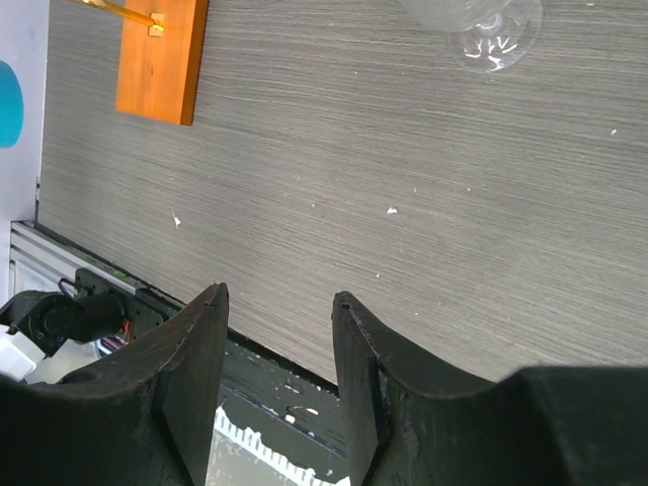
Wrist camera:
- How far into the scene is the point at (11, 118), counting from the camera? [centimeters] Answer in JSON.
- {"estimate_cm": 37.1}
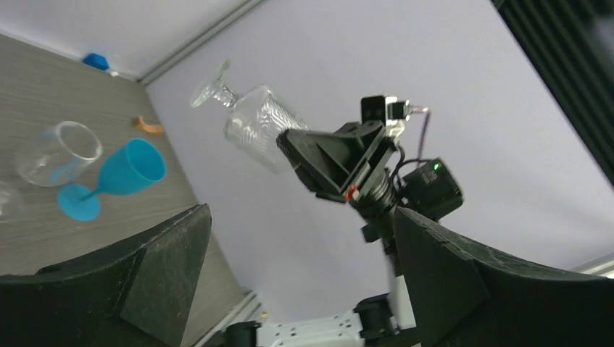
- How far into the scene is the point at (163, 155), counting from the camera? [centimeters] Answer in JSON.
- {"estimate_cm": 88.5}
